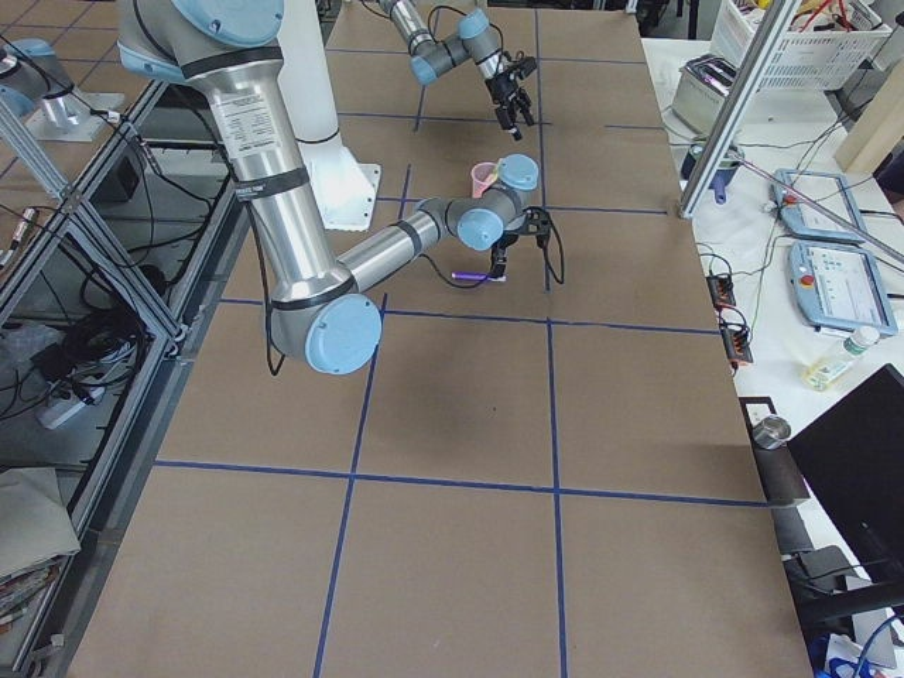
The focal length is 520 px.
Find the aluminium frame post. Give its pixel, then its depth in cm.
(739, 113), 117.0 cm
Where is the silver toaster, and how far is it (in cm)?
(704, 84), 174.5 cm
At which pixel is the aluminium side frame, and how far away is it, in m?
(112, 264), 1.749 m
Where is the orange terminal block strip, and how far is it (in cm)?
(735, 338), 129.3 cm
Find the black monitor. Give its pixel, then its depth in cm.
(852, 456), 85.6 cm
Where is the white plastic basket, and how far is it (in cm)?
(827, 45), 185.6 cm
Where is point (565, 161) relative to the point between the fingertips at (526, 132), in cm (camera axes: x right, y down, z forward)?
14.1, 3.5, 14.4
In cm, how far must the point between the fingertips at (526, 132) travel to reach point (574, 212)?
25.8
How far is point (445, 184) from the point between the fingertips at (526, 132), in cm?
26.7
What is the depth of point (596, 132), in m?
1.682
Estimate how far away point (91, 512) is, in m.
1.725
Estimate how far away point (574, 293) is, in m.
1.291
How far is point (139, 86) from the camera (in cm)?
185.5
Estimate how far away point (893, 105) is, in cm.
153.7
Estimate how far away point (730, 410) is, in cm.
110.5
